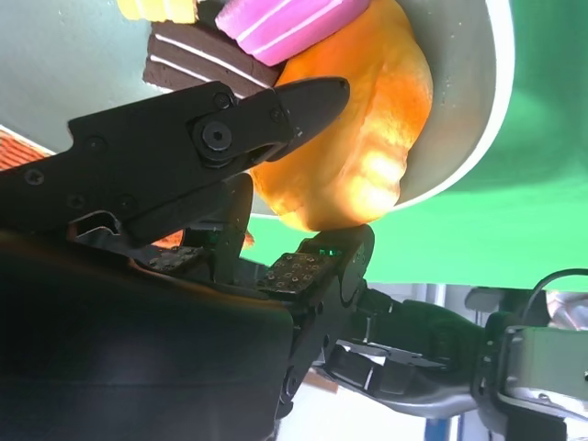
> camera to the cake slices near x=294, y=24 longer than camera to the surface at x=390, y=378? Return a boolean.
false
